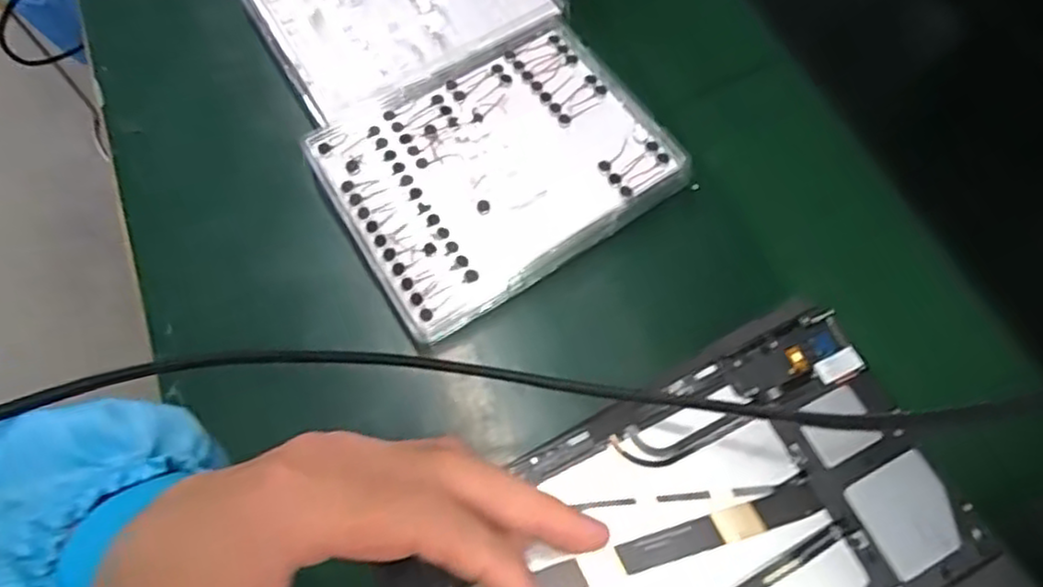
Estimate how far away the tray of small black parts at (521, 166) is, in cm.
47.5
